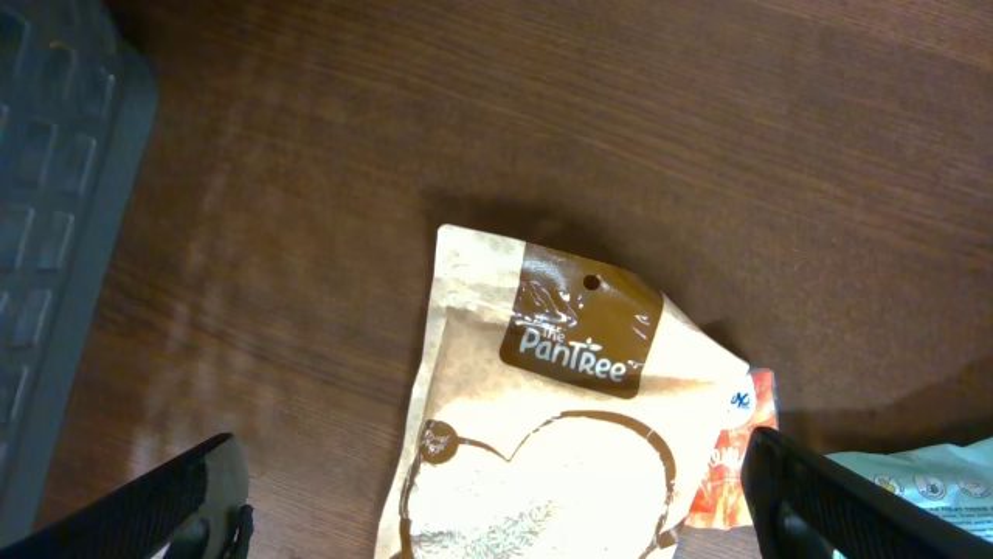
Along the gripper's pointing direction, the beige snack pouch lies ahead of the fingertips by 0.128 m.
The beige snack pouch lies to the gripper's right.
